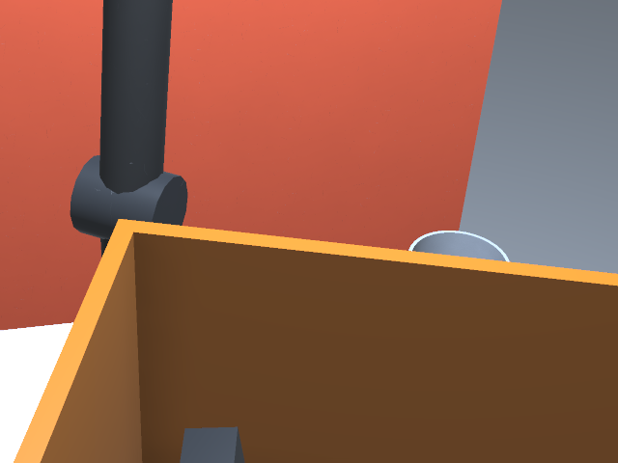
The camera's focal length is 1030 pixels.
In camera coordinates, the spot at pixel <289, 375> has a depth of 70 centimeters.
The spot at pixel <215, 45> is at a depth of 105 centimeters.
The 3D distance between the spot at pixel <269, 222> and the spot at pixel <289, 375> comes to 51 centimeters.
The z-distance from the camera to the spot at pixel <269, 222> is 119 centimeters.
